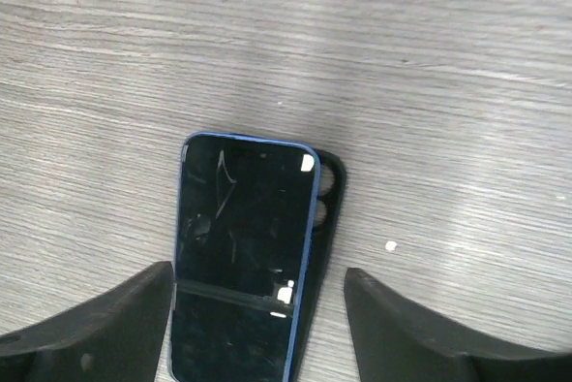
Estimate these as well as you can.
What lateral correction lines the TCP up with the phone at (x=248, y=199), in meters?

0.005 metres to the left

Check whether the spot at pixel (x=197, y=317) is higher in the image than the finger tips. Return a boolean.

false

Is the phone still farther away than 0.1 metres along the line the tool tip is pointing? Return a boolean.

false

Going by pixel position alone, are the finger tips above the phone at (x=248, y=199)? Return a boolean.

false

